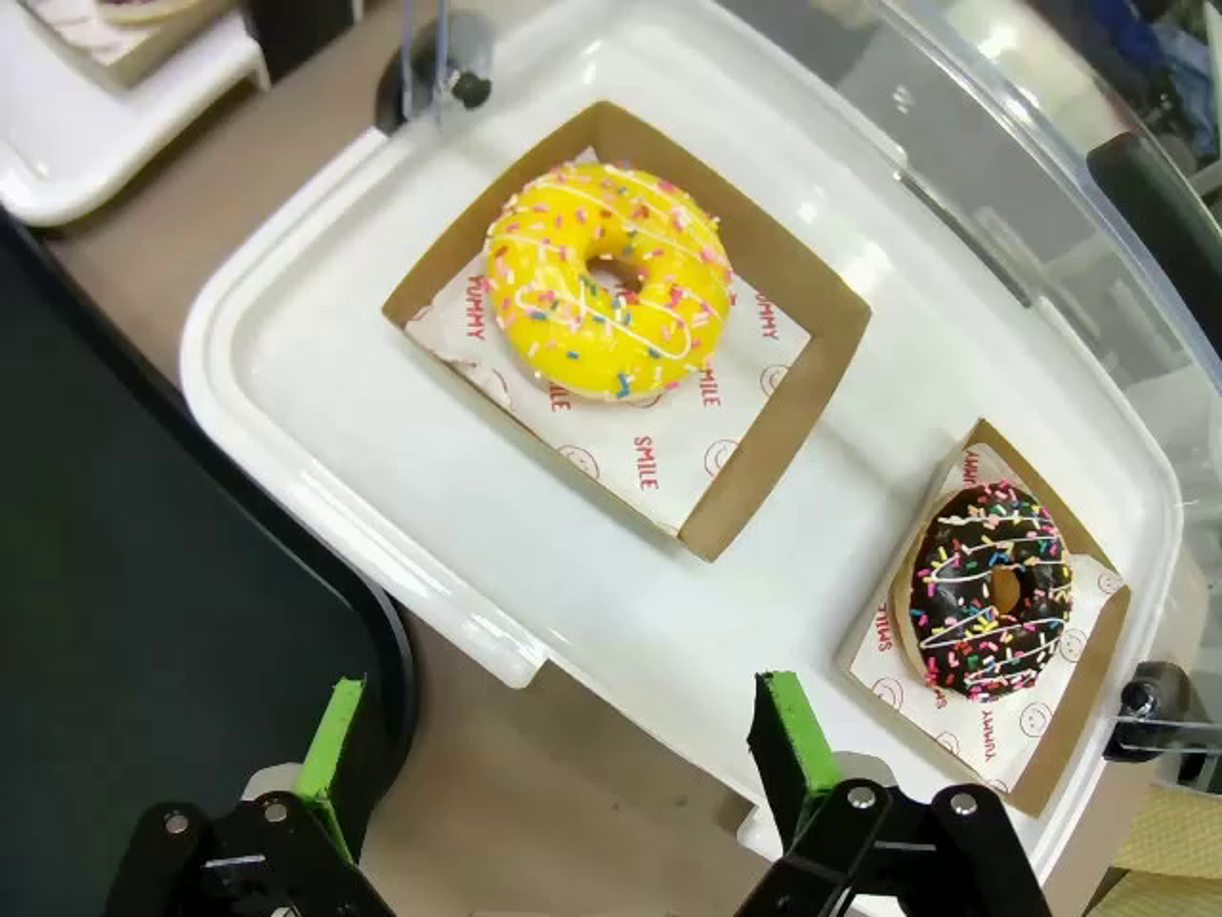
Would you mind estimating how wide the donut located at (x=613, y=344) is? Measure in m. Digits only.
0.090
